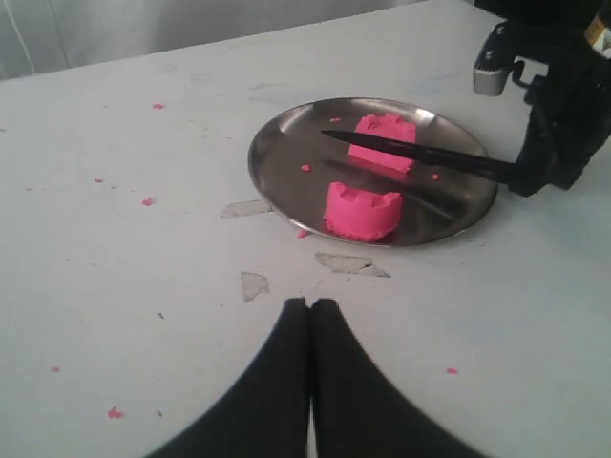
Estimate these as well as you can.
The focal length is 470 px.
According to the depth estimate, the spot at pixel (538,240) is 0.44 metres from the camera.
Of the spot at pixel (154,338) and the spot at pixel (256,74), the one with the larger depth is the spot at pixel (256,74).
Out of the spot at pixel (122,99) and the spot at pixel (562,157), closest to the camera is the spot at pixel (562,157).
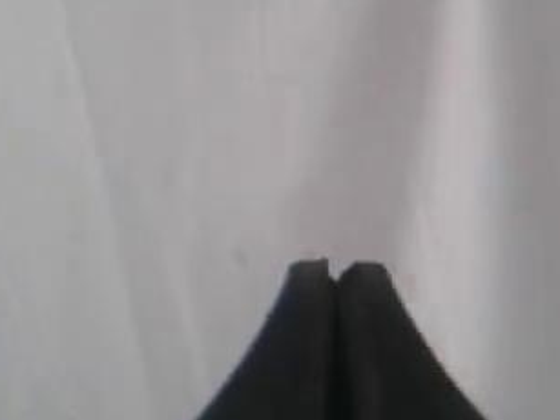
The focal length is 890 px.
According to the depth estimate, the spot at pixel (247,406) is 0.08 metres from the camera.
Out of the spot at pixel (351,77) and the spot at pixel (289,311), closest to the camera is the spot at pixel (289,311).
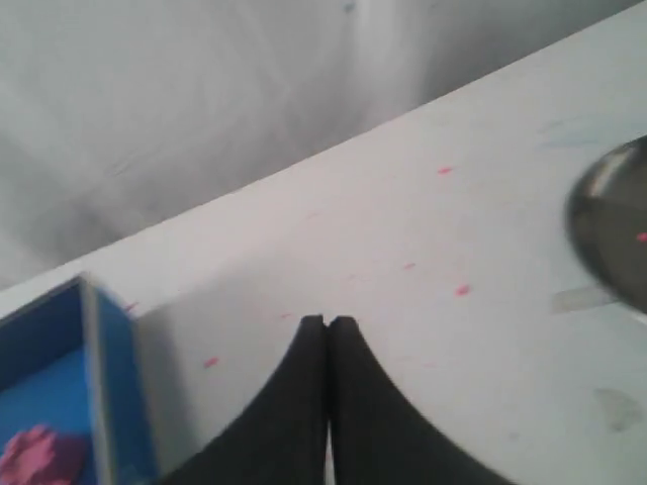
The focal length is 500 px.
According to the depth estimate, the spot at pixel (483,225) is 0.51 metres from the camera.
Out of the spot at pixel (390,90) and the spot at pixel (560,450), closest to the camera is the spot at pixel (560,450).
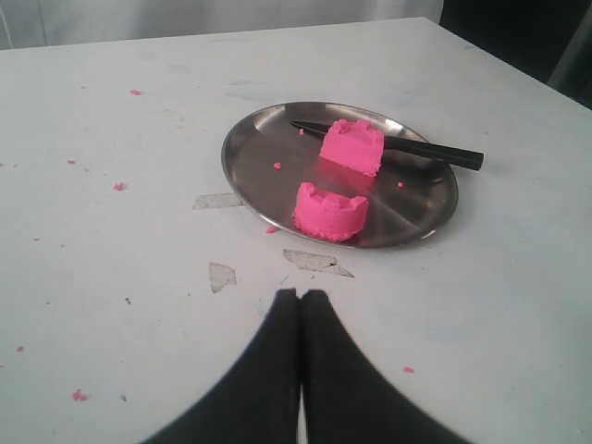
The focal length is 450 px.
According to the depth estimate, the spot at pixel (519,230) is 0.48 metres from the camera.
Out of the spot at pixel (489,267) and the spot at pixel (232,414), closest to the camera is the spot at pixel (232,414).
